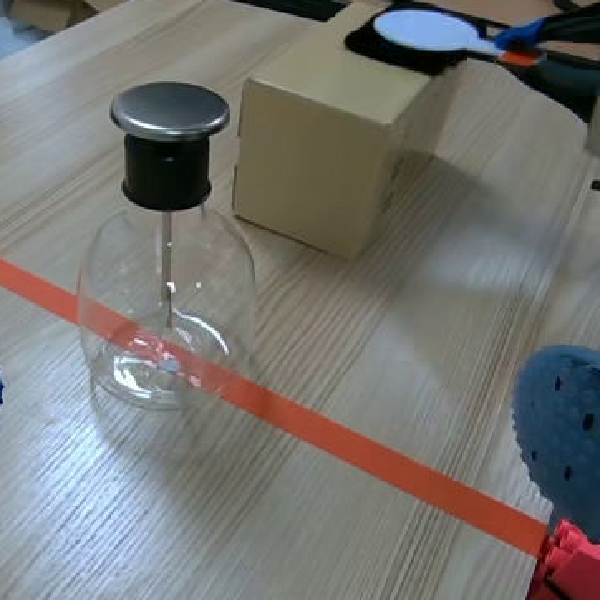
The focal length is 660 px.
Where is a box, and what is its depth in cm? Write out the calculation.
Pixel: (340, 128)
Opposite edges: (259, 225), (381, 63)
Size in pixels = √((381 - 259)² + (225 - 63)²) = 203 px
True size ≈ 13.0 cm
Depth = focal length · true size / size in pixels = 660 · 13.0 / 203 = 42.3 cm
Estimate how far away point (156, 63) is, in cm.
65.0
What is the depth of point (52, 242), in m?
0.448
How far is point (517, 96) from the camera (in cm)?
62.1
